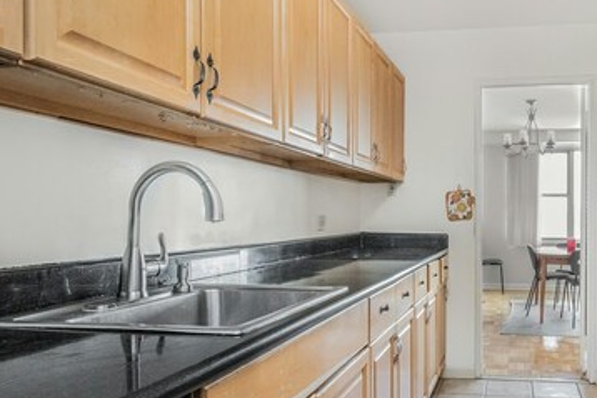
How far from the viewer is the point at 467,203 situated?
162 inches

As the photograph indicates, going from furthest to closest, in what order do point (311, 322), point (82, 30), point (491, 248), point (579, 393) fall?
point (491, 248) → point (579, 393) → point (311, 322) → point (82, 30)

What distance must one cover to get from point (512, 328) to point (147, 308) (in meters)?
4.91

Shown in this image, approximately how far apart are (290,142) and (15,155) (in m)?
0.89

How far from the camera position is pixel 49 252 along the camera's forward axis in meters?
1.53

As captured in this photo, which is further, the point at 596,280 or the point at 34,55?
the point at 596,280

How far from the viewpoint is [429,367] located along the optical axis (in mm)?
3234

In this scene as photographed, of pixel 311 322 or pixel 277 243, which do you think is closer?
pixel 311 322

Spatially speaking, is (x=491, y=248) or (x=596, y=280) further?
(x=491, y=248)

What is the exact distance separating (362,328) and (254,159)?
1076 mm

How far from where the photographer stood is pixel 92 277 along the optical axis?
161 centimetres

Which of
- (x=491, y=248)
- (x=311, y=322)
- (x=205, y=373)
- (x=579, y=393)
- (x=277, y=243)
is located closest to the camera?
(x=205, y=373)

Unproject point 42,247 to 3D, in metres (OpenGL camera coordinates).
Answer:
(-0.59, -0.12, -1.51)

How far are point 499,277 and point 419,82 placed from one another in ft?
17.8

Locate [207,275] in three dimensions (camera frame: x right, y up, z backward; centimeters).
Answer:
(-31, -27, -217)

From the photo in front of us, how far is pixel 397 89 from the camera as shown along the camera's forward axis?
4.00m

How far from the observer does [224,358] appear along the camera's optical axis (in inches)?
36.8

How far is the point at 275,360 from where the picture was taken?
3.81 feet

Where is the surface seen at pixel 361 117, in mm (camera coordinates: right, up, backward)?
(310, 394, -3034)

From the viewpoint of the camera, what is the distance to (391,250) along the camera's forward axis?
4.07 metres

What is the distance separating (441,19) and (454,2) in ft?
0.98

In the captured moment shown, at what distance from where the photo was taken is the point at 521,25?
402 cm

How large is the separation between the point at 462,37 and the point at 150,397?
388cm
